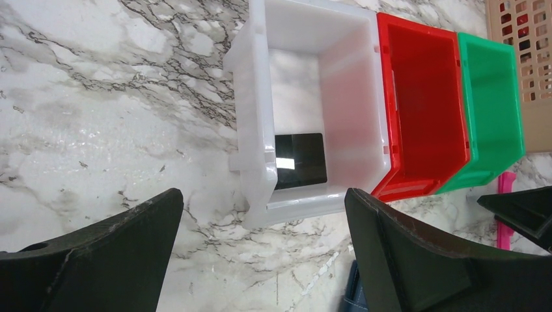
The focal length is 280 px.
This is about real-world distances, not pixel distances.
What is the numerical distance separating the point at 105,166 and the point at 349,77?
0.224m

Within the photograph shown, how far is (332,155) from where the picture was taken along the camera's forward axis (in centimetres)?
29.5

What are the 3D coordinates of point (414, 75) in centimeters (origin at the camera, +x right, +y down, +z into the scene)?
(16.3, -10.1, 33.5)

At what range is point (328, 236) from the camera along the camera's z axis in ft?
0.999

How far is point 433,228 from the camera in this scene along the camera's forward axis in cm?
9.2

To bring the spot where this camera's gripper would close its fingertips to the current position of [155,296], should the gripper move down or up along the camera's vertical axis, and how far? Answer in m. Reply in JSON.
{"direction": "down", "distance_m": 0.038}

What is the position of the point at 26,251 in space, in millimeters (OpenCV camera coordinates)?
(-61, 22, 67)

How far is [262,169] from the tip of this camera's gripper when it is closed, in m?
0.046

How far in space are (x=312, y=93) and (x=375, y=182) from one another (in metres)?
0.116

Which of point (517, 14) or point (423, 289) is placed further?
point (517, 14)

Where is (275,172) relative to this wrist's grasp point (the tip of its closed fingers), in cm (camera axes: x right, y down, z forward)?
(0.5, -1.0, 4.4)

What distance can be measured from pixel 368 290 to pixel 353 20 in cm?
22.1

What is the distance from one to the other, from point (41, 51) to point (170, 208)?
0.569 feet

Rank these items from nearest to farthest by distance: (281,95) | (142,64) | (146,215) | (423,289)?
(423,289) < (146,215) < (142,64) < (281,95)

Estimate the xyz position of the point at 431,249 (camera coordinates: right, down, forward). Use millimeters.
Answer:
(39, 23, 71)

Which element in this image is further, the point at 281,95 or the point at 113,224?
the point at 281,95

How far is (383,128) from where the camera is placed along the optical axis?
0.792ft

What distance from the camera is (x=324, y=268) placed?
29.9 cm

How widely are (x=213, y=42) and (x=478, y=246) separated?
0.835ft

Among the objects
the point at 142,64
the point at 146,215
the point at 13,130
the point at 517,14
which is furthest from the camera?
the point at 517,14

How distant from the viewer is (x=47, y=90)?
20.2 cm

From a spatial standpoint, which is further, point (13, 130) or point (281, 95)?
point (281, 95)

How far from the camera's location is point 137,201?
0.734ft

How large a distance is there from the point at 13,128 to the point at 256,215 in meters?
0.182

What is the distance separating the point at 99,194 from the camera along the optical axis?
0.212 metres

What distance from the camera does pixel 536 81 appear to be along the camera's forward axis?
0.426 m

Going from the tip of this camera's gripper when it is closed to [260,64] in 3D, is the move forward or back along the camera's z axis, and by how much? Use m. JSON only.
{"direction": "forward", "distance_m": 0.044}
